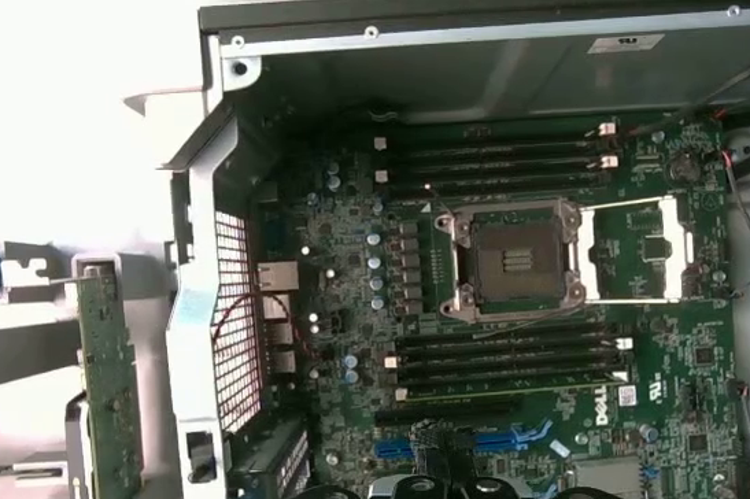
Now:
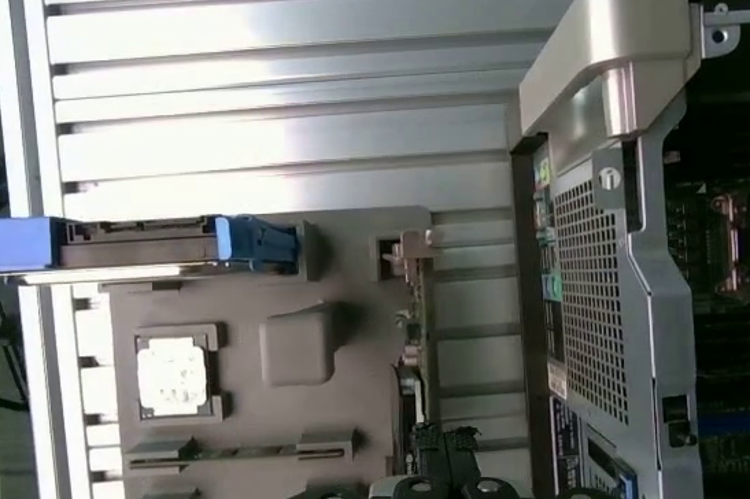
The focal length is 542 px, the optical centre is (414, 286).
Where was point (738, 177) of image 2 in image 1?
[464, 196]
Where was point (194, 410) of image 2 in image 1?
out of view
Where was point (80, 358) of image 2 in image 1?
out of view
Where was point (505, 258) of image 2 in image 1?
hidden
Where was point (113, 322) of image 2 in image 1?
out of view
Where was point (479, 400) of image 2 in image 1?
hidden
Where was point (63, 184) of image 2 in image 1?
out of view
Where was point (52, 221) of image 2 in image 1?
out of view
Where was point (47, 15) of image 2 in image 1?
out of view
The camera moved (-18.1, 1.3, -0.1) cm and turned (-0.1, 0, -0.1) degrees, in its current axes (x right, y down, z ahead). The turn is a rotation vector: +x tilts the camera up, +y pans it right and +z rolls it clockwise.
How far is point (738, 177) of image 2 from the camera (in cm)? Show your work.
Match in image 1: (464, 196)
Lens distortion: small
Without the rotation = (464, 196) rotated by (0.1, 0, 0.1) degrees = (464, 195)
Parallax in x = 464 − 738 = -274 px
Pixels from centre = 464 − 414 = 50 px
Depth = (focal length × move right − pixels from centre × move ahead) / parallax = (542 × (-18.1) − 50 × (-0.1)) / (-274) = (-9810.2 − (-5)) / (-274) = -9805.2 / (-274) = 35.8 cm
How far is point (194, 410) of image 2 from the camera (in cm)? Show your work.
Match in image 1: out of view, so can't triangulate
Estimated depth ≈ 34.9 cm
